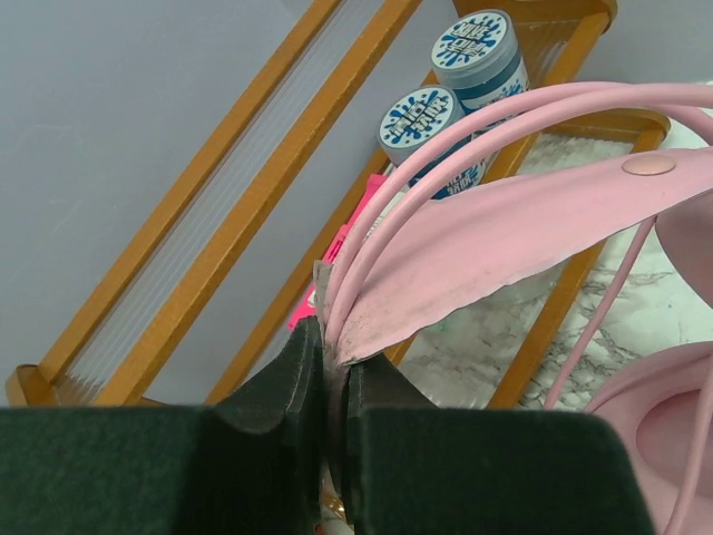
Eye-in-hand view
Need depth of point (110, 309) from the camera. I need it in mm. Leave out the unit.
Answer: 288
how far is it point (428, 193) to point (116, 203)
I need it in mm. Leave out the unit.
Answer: 384
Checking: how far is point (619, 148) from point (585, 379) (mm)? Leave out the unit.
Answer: 257
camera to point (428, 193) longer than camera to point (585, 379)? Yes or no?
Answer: No
